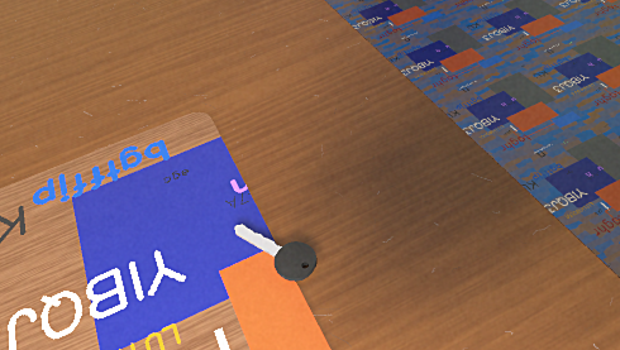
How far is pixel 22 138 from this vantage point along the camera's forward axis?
357mm

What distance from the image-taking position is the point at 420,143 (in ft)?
0.989

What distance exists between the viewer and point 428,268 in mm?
242

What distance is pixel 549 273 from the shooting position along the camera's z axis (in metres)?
0.231

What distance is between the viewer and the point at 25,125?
14.42 inches

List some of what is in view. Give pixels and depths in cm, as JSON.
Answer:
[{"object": "key", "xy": [284, 255], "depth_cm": 25.3}]

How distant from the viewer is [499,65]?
1.536 metres

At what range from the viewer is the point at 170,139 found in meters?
0.333

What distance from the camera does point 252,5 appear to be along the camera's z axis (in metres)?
0.440

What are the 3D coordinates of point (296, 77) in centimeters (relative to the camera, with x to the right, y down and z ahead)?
(-1.0, -7.3, 36.2)
